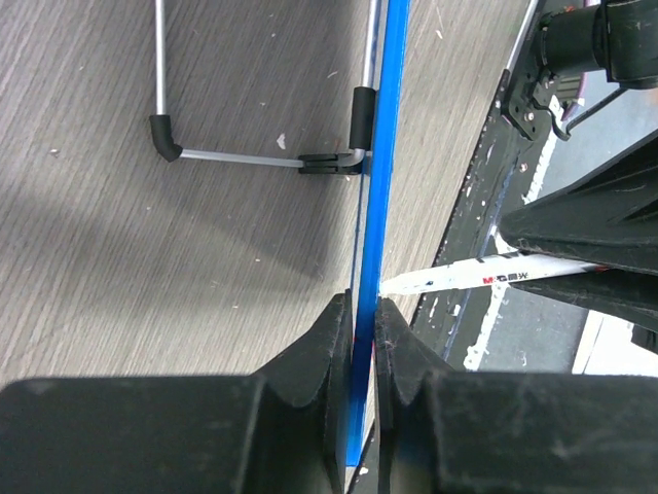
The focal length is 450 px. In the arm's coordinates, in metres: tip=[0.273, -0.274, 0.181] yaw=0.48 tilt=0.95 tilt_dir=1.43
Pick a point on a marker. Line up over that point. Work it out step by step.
Marker: pixel (516, 267)
Spot straight below the gripper: (193, 247)
Error right in the picture ≈ 0.042 m
Error up in the picture ≈ 0.011 m, ignoring height (the point only appears below the landing spot because of the viewpoint)
Picture right, in the arm's axes = (cos(yaw), sin(yaw)) = (cos(0.48), sin(0.48)) = (0.887, 0.462)
Picture up, in the arm's axes = (-sin(yaw), cos(yaw)) = (-0.462, 0.887)
Move = error right × picture right + error up × picture up = 0.042 × (0.887, 0.462) + 0.011 × (-0.462, 0.887) = (0.032, 0.029) m
Goal = tip + move = (0.273, -0.274) + (0.032, 0.029) = (0.305, -0.245) m
Distance to move = √(0.032² + 0.029²) = 0.043 m
Lined up already (within 0.02 m)? 0.043 ≥ 0.02, so no
